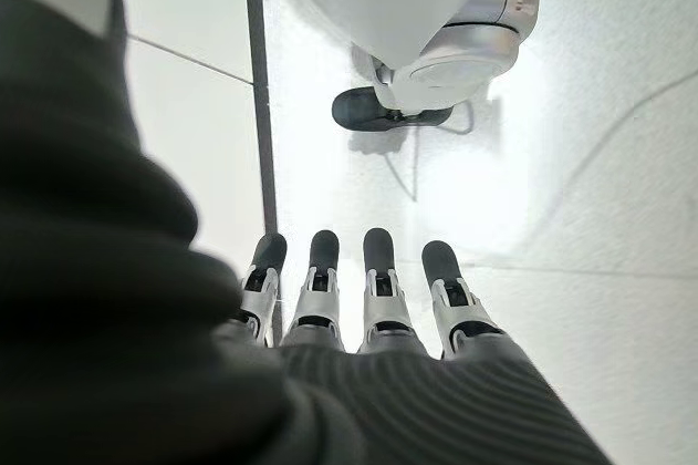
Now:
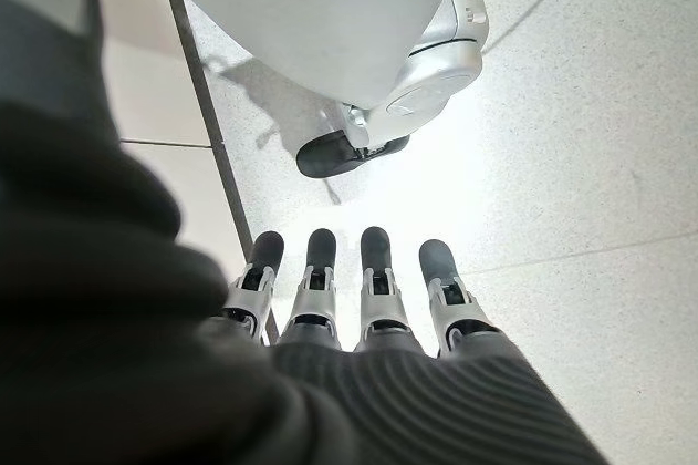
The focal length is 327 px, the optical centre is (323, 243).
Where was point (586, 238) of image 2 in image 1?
[618, 257]
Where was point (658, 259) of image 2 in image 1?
[692, 298]
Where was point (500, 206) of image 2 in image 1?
[532, 203]
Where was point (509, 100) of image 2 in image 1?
[569, 90]
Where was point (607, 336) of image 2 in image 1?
[614, 366]
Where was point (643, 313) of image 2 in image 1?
[659, 353]
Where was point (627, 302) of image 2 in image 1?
[645, 337]
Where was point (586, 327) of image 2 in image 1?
[593, 351]
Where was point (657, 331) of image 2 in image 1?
[670, 376]
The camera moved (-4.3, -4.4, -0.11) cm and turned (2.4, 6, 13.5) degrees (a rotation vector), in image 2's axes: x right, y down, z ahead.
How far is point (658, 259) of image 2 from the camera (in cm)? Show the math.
Match in image 1: (692, 298)
Lens distortion: too large to triangulate
Estimated depth ≈ 50.4 cm
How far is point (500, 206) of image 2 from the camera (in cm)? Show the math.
Match in image 1: (532, 203)
Lens distortion: small
With the camera's turn undone = (532, 203) rotated by (-2.4, -6, -13.5) degrees = (473, 178)
Disparity in y = 178 − 206 = -28 px
Pixels from centre = 178 − 243 = -65 px
Depth = (focal length × move down − pixels from centre × move ahead) ÷ disparity = (327 × (-4.4) − (-65) × (-0.11)) ÷ (-28) = (-1438.8 − 7.15) ÷ (-28) = -1445.95 ÷ (-28) = 51.6 cm
